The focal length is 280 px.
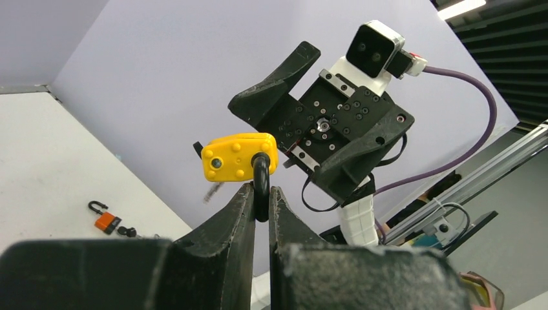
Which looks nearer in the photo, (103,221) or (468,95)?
(103,221)

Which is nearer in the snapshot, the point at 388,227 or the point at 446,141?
the point at 446,141

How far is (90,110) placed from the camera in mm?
864

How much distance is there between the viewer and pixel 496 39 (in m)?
2.758

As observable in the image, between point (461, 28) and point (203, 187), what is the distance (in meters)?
3.199

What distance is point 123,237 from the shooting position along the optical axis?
665 millimetres

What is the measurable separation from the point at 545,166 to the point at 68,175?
3.805m

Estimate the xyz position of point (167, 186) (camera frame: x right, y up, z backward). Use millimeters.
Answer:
(-338, -92, -900)

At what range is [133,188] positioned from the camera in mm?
798

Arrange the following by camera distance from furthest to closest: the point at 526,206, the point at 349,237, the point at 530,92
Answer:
1. the point at 530,92
2. the point at 526,206
3. the point at 349,237

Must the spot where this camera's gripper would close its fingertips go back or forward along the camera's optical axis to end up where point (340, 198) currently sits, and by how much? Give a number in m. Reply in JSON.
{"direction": "forward", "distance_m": 0.095}

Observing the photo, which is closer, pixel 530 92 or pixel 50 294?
pixel 50 294

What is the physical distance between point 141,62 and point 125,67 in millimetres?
56

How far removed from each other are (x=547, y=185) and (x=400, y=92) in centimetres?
287.3

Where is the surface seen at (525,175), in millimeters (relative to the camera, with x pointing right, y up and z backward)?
(2568, -178, -2802)

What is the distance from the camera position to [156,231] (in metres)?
0.758

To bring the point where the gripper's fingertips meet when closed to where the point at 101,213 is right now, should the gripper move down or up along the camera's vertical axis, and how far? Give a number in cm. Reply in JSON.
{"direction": "down", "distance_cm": 11.5}

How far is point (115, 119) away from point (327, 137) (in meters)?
0.802

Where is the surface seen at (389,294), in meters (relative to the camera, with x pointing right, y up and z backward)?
(0.013, -0.015, -0.030)

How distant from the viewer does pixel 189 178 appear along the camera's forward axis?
885 mm

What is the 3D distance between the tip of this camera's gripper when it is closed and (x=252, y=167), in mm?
19

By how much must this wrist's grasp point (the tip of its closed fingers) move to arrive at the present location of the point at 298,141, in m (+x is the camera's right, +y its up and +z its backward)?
(0.030, 0.034, -0.126)

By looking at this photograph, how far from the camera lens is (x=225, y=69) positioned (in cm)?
78.6

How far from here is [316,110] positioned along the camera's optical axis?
287 millimetres

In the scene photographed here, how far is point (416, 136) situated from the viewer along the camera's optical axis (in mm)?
803

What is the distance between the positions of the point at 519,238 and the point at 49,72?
10.913 ft

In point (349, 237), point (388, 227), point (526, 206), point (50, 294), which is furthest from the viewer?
point (526, 206)
